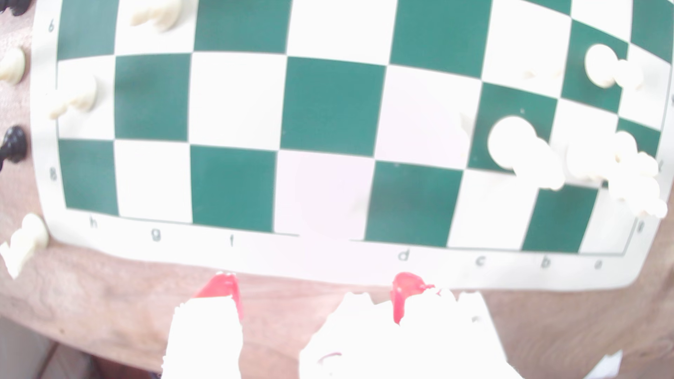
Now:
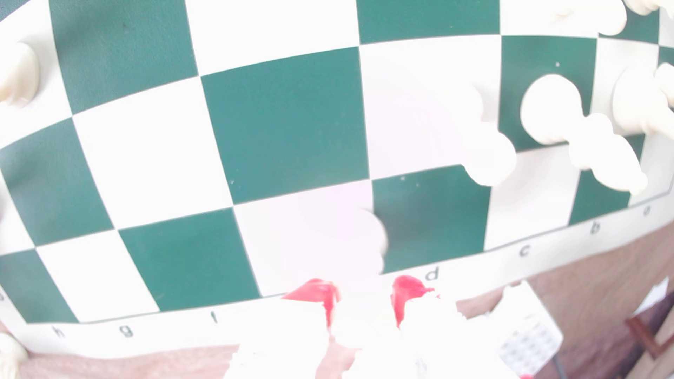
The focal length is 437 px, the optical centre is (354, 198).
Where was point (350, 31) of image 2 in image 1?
[384, 53]
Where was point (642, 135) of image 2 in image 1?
[595, 190]
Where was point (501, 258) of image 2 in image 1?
[460, 259]
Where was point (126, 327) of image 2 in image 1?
[157, 231]
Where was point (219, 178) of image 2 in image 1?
[276, 127]
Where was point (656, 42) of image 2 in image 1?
[616, 112]
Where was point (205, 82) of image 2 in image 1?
[288, 60]
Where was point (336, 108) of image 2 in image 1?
[363, 101]
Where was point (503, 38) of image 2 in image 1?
[483, 83]
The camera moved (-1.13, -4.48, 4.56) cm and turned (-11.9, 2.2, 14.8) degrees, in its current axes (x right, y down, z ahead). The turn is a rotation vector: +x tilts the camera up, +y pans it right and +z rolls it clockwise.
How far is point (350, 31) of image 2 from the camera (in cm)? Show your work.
In image 1: (384, 53)
Lens distortion: too large to triangulate
Depth ≈ 9.1 cm
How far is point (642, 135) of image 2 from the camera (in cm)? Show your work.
In image 1: (595, 190)
Lens distortion: too large to triangulate
Depth ≈ 12.9 cm
